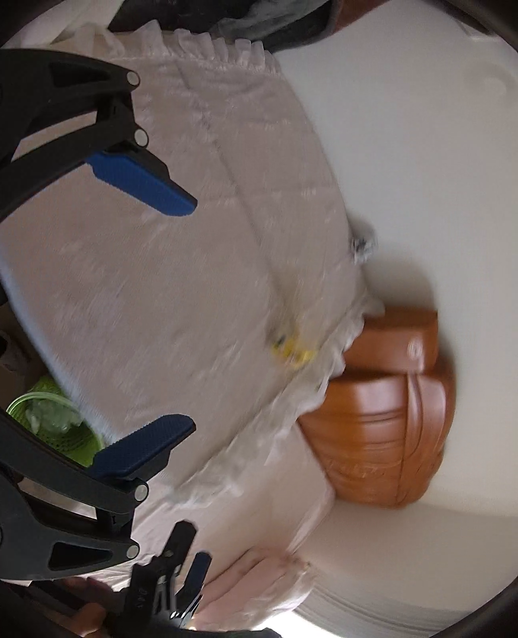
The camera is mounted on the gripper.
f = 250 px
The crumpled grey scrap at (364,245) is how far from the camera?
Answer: 49.9 centimeters.
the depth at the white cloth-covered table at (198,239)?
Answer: 27.5 centimeters.
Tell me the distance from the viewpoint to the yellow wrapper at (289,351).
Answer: 34.5 centimeters.
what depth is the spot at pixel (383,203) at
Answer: 45.0 centimeters.
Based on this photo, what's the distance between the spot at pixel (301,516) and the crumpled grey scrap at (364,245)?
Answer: 137.7 centimeters.
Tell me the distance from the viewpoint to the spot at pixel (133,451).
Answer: 7.2 centimeters.
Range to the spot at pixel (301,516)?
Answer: 100.9 centimeters.
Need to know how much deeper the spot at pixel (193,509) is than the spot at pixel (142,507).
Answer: 11.2 centimeters.
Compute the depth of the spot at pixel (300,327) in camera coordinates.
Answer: 40.4 centimeters.
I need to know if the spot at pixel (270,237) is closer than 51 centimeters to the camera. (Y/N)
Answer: Y.
